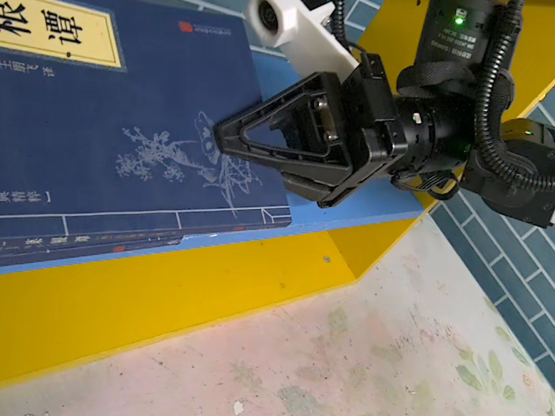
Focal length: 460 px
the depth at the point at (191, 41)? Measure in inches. 11.7 inches
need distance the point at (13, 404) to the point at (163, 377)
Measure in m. 0.098 metres
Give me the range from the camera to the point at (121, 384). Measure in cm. 38.3 centimetres
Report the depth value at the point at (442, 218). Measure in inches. 34.8 inches
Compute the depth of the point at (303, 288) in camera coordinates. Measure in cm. 53.1 centimetres
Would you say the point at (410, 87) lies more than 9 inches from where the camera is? yes
